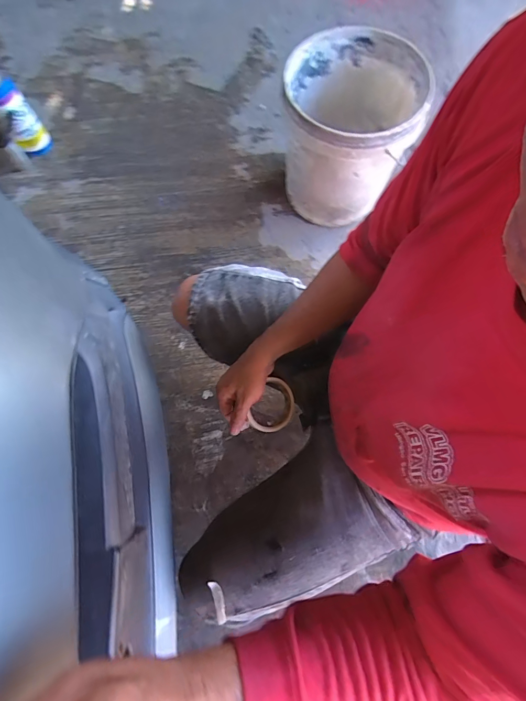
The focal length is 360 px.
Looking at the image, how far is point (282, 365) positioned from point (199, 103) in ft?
3.144

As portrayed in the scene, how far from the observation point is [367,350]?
42.1cm

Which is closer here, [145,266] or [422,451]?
[422,451]

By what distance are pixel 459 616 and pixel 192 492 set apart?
25.22 inches

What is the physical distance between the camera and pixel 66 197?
100.6 cm

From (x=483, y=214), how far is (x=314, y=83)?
2.589 ft

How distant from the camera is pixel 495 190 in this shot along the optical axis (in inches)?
9.30

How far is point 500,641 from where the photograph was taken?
0.234 m

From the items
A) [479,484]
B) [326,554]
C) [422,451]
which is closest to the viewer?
[479,484]

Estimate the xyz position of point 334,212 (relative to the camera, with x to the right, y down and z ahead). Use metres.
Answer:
(0.186, -0.359, 0.934)

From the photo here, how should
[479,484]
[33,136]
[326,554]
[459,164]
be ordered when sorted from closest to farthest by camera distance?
[479,484], [459,164], [326,554], [33,136]

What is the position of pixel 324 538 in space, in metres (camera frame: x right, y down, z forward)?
(0.087, 0.267, 0.510)

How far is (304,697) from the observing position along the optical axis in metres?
0.250

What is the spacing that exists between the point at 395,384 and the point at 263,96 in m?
1.116

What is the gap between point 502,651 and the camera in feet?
0.762

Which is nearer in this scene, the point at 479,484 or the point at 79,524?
the point at 479,484

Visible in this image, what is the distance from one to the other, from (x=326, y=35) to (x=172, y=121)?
0.526 meters

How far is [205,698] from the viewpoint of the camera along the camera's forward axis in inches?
8.94

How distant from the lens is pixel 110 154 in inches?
41.85

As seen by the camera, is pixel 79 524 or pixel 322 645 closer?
pixel 322 645

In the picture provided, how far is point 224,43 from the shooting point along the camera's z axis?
1.152 m

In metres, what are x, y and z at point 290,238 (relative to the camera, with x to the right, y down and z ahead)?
(0.074, -0.303, 0.973)

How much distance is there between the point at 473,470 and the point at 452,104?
0.278 meters
